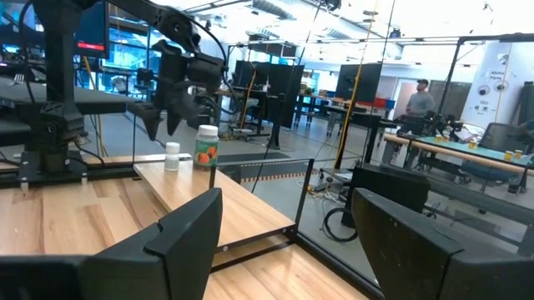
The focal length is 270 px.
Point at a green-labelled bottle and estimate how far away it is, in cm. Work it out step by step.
Pixel: (205, 146)
Endpoints: (204, 166), (208, 125)
Span in pixels = √((208 - 204)² + (166 - 125)²) = 41 px
True span ≈ 10.8 cm
Depth = focal length × true span / span in pixels = 270 × 10.8 / 41 = 71.1 cm
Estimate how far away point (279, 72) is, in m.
4.17
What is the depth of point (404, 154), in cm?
275.1
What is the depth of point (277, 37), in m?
4.85
